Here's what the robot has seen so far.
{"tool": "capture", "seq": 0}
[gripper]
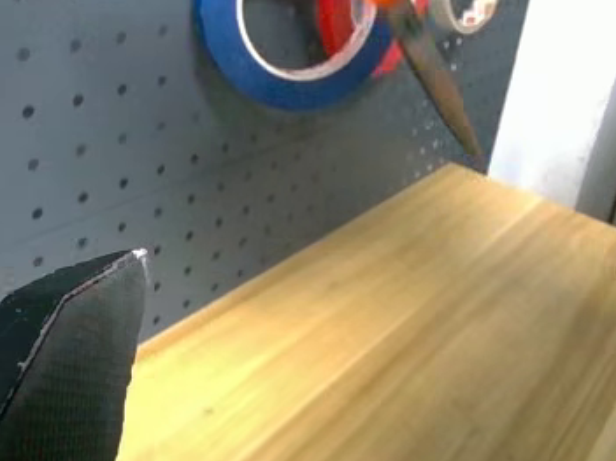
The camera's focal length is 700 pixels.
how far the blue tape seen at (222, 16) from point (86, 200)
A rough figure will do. 11 cm
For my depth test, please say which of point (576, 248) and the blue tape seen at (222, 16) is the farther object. point (576, 248)
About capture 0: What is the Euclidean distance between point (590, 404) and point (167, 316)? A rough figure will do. 26 cm
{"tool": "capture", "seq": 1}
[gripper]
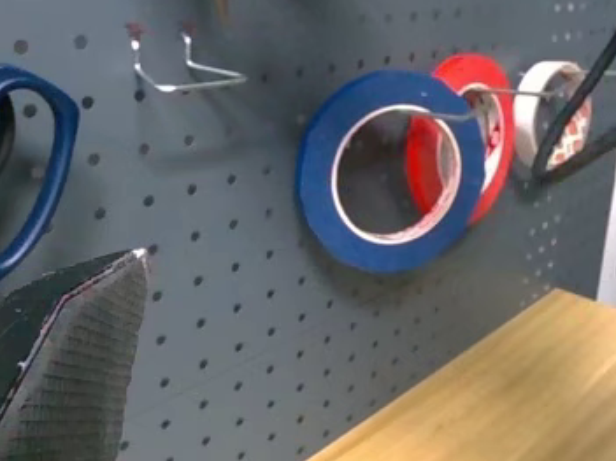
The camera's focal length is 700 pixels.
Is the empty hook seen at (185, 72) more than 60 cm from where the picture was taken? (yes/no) no
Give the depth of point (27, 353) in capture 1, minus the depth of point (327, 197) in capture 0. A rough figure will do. -46 cm
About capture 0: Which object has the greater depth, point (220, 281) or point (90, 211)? point (220, 281)
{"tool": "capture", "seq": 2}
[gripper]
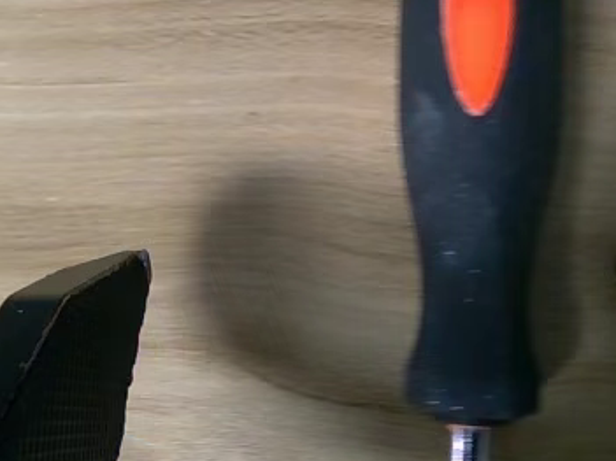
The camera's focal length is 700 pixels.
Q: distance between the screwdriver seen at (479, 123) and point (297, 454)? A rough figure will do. 6 cm
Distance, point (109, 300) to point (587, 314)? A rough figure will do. 7 cm
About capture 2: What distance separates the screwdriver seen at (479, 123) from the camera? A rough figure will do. 10 cm
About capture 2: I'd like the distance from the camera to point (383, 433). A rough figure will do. 11 cm
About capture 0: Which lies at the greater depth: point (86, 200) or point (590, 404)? point (590, 404)
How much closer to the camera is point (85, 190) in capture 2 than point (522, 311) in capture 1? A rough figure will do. 51 cm
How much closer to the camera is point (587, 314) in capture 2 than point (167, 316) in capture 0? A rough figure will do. 32 cm
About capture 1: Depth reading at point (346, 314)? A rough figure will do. 46 cm
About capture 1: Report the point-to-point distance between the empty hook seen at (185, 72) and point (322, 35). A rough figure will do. 9 cm
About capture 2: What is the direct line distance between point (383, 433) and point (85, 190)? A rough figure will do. 7 cm
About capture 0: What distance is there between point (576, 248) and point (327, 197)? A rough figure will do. 22 cm
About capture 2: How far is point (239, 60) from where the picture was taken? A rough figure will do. 13 cm
